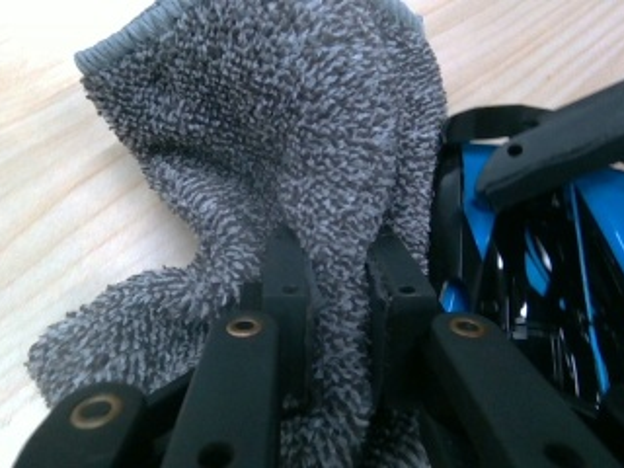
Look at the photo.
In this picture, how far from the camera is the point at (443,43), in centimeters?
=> Maybe 17.1 centimeters.
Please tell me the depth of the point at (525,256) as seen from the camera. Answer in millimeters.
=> Maybe 113 millimeters.
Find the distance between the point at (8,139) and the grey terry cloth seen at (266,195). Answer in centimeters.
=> About 9.2 centimeters, straight-line.
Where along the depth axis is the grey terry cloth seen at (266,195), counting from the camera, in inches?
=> I'd estimate 3.9 inches.
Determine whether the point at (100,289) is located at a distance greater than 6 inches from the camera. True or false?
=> false
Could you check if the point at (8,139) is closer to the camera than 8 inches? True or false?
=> true
